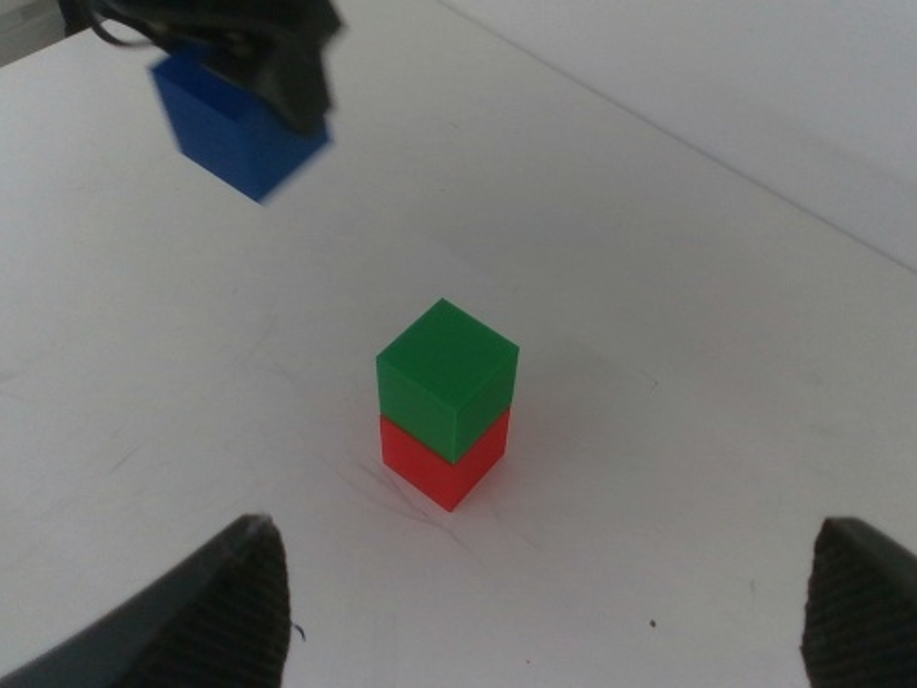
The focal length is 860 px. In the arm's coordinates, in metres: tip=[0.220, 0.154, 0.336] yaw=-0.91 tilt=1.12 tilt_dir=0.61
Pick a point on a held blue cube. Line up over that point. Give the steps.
Held blue cube: pixel (239, 125)
Spot straight below the gripper: below the image
Error right in the image ~ -0.100 m
Error up in the image ~ 0.228 m
Image right, in the arm's axes = (cos(yaw), sin(yaw)) = (cos(-0.91), sin(-0.91)) = (0.614, -0.790)
Image up, in the arm's axes = (-sin(yaw), cos(yaw)) = (0.790, 0.614)
Move = error right * image right + error up * image up = -0.100 * (0.614, -0.790) + 0.228 * (0.790, 0.614) = (0.119, 0.219) m
Goal = tip + move = (0.220, 0.154) + (0.119, 0.219) = (0.339, 0.373) m
Distance to move = sqrt(0.119**2 + 0.219**2) = 0.249 m
Lined up before moving (within 0.02 m)? 0.249 >= 0.02, so no
